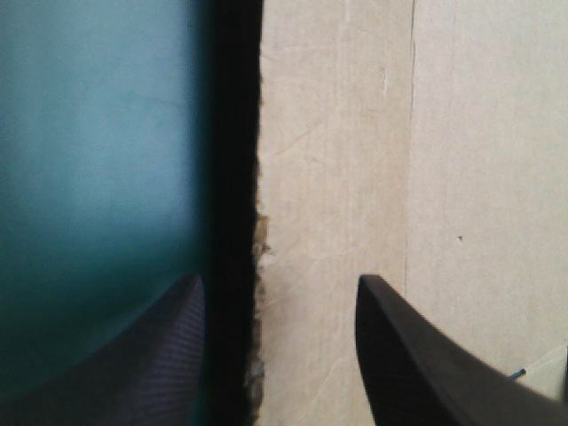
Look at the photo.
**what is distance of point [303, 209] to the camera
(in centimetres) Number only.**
16.5

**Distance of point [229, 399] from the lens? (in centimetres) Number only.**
15.4

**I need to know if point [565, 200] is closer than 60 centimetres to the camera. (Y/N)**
Y

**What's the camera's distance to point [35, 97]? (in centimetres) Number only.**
11.4

